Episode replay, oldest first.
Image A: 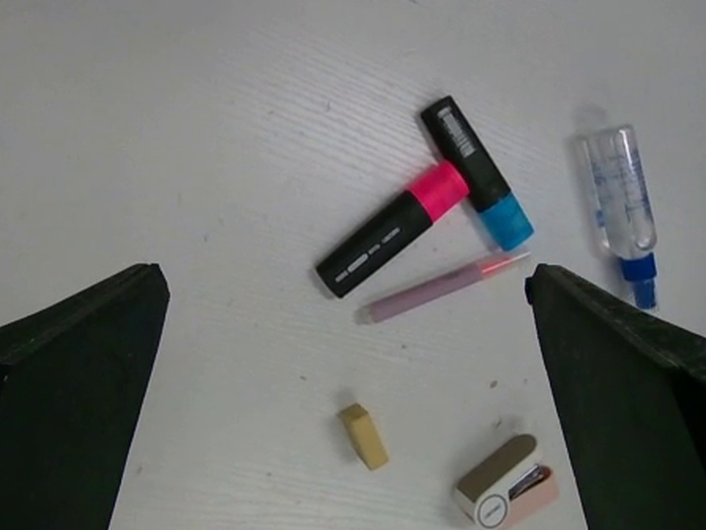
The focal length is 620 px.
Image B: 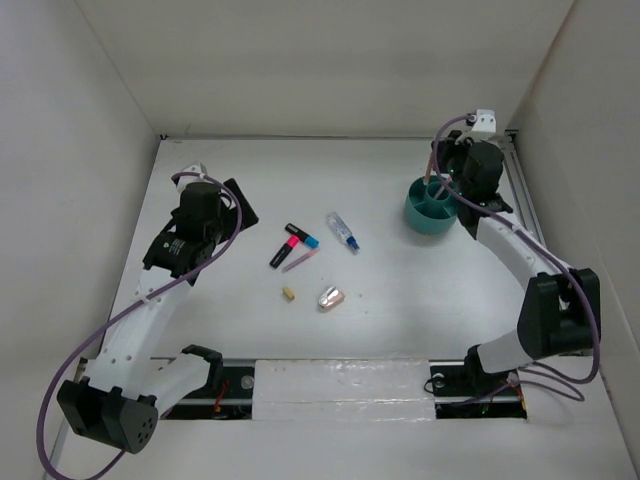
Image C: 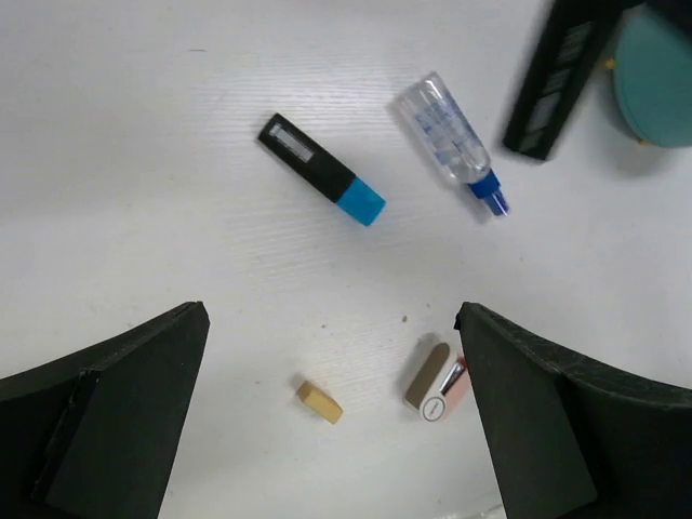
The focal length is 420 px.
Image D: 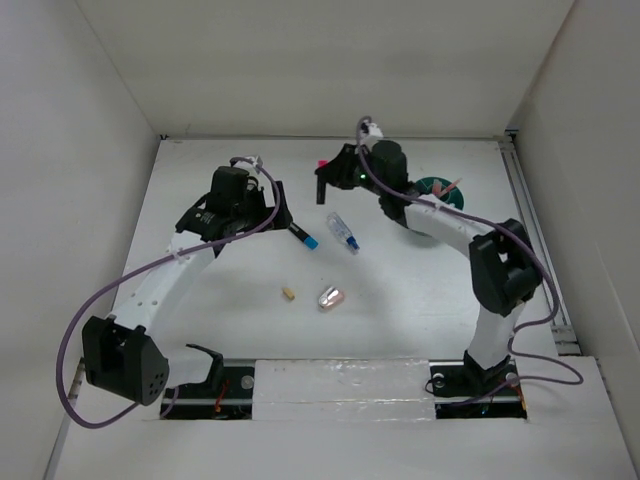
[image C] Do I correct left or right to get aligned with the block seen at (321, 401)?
I'd say left.
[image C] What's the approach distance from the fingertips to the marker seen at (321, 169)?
The marker seen at (321, 169): 0.165 meters.
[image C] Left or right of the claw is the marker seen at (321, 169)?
It's left for the marker seen at (321, 169).
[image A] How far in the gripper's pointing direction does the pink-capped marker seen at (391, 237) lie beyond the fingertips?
About 0.136 meters.
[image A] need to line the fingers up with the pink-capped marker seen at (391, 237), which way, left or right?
Right, as far as I can tell.
